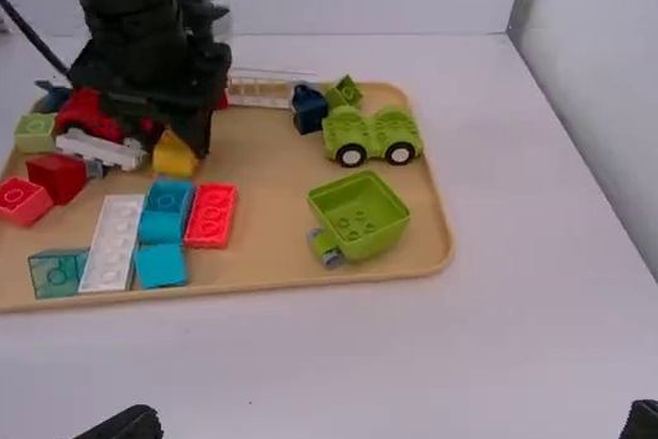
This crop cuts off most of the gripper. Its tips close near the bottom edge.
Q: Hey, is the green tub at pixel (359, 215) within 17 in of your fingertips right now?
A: yes
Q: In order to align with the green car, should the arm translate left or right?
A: left
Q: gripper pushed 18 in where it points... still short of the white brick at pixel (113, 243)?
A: no
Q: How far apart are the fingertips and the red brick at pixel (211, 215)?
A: around 14.1 in
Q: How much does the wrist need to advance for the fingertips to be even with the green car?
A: around 16.1 in
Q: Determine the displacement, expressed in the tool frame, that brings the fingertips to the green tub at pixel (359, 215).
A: 1.1 in left, then 3.1 in down, then 12.3 in forward
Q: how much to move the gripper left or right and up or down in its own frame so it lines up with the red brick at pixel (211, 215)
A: 6.1 in left, then 3.1 in down
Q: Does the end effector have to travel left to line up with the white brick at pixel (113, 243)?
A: yes
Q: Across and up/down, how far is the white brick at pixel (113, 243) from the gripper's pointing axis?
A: 8.7 in left, then 3.4 in down
